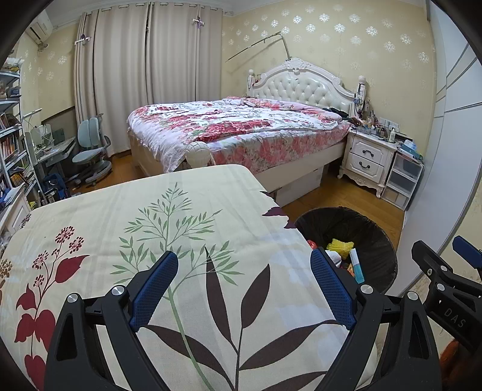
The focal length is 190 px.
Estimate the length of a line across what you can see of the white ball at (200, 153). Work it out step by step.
Physical size ≈ 8.9 cm
Opposite edges: (185, 156), (210, 152)
Apparent size = sqrt((210 - 185)^2 + (156 - 152)^2) = 25 px
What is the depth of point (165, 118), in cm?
115.5
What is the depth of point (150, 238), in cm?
25.9
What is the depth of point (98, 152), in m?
1.665
